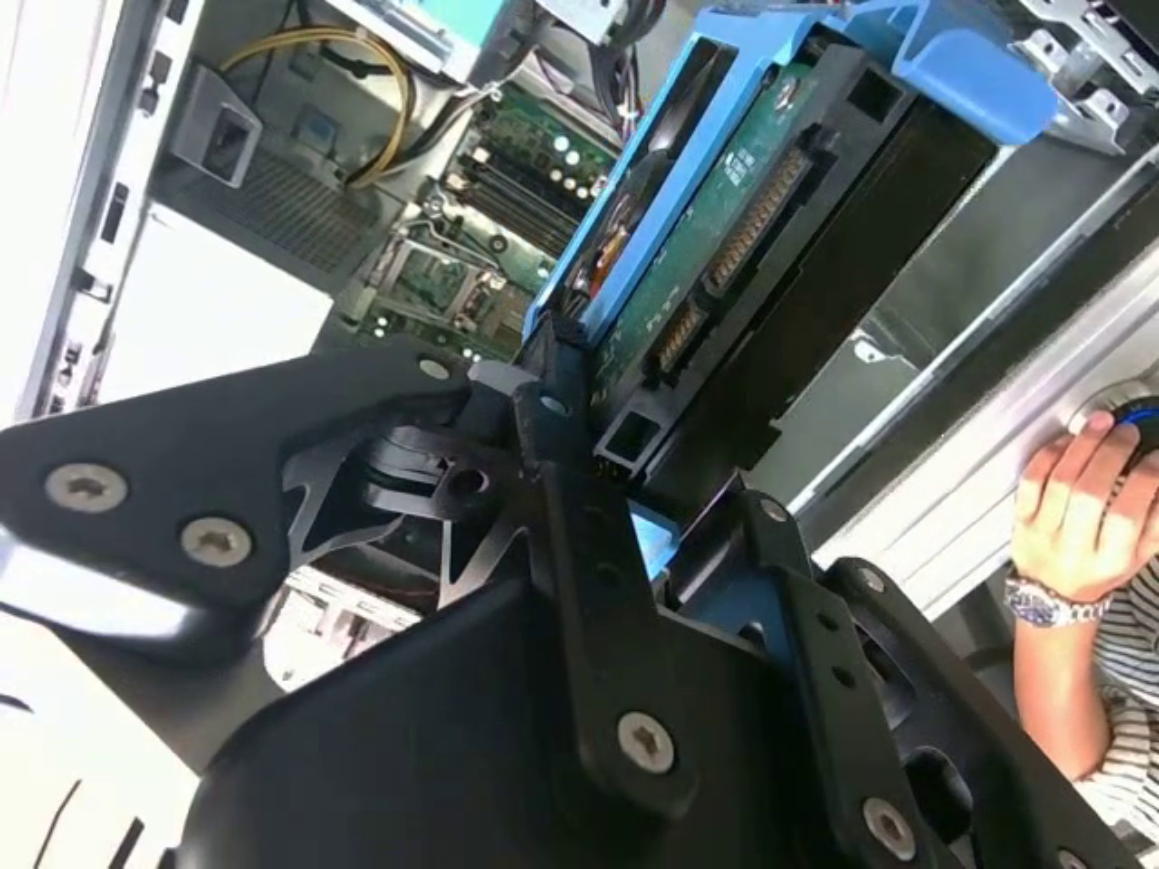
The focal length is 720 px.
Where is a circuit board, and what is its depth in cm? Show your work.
Pixel: (701, 234)
Endpoints: (597, 404), (813, 80)
Apparent span = √((813 - 597)² + (404 - 80)²) = 389 px
Real span ≈ 6.0 cm
Depth = focal length × real span / apparent span = 720 × 6.0 / 389 = 11.1 cm
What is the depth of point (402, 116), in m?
0.371
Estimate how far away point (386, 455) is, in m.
0.103
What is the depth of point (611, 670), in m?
0.069
